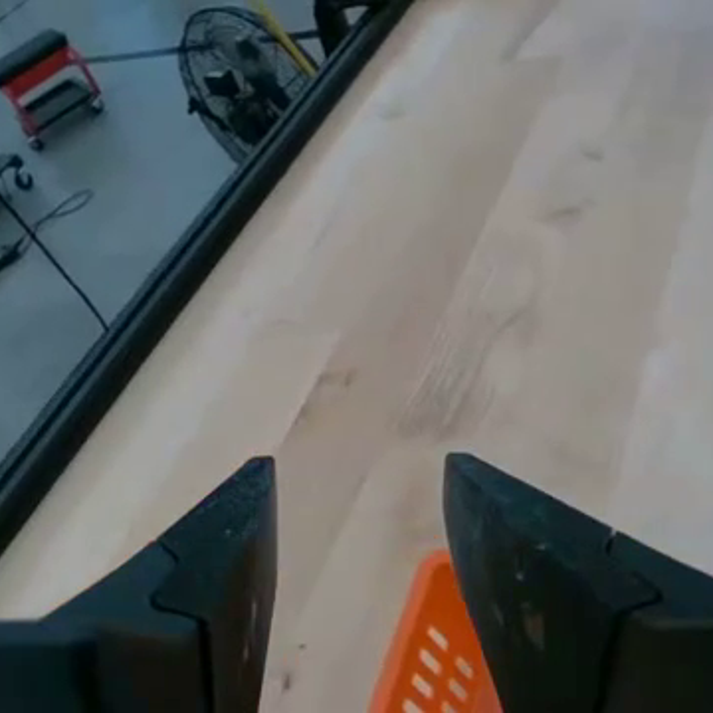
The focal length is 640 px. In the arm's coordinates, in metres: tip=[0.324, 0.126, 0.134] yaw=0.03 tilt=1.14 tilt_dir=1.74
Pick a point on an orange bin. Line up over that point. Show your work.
Orange bin: pixel (434, 676)
Going straight down, the gripper lands at: (448, 680)
Offset right in the picture ≈ -0.004 m
Offset up in the picture ≈ 0.002 m
Picture right, in the arm's axes = (cos(yaw), sin(yaw)) = (cos(0.03), sin(0.03)) = (1.000, 0.030)
Picture up, in the arm's axes = (-sin(yaw), cos(yaw)) = (-0.030, 1.000)
Move = offset right · picture right + offset up · picture up = -0.004 · (1.000, 0.030) + 0.002 · (-0.030, 1.000) = (-0.004, 0.002) m
Goal = tip + move = (0.324, 0.126) + (-0.004, 0.002) = (0.320, 0.128) m
Distance to move = √((-0.004)² + 0.002²) = 0.004 m
Lined up before the move (within 0.02 m)? 0.004 < 0.02, so yes
